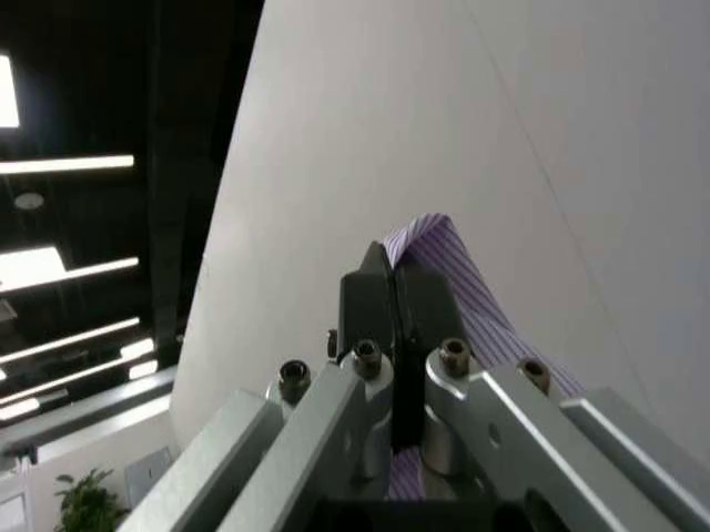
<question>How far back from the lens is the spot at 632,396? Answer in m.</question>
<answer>0.418 m</answer>
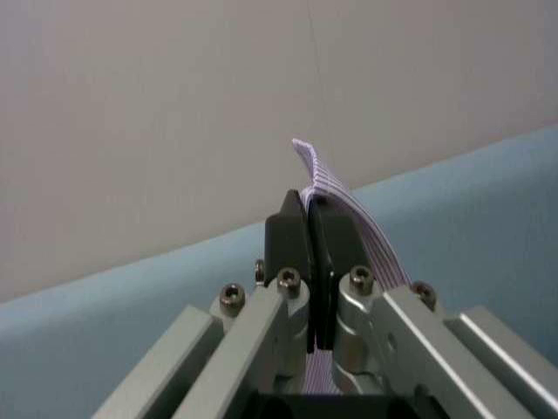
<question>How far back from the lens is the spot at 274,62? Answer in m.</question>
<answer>0.631 m</answer>
